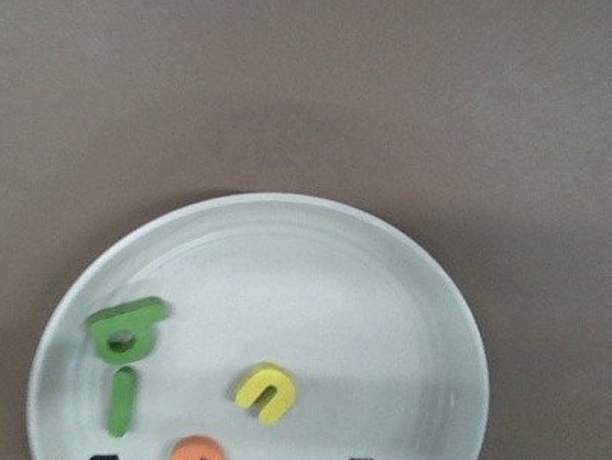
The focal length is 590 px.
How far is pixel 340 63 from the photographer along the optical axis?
0.251 metres

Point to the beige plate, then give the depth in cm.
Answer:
(362, 316), 26.3 cm

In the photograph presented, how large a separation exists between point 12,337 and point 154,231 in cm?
8.8

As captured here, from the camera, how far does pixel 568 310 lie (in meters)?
0.285

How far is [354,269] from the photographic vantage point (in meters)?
0.256

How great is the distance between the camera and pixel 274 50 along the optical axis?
24.6cm

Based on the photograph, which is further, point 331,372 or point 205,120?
point 331,372

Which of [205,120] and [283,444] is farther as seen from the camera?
[283,444]

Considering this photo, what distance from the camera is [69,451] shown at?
0.245m

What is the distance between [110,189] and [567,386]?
0.777ft

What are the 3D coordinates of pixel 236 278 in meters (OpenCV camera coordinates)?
(-0.030, 0.021, 0.254)

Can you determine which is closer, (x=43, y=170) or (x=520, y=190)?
(x=43, y=170)

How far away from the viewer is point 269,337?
0.856ft

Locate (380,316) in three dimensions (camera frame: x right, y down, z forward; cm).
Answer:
(3.3, 3.9, 26.3)

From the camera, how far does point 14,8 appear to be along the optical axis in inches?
9.04

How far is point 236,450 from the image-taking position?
26.9cm

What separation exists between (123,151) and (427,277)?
0.451 feet

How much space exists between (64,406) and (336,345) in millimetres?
122
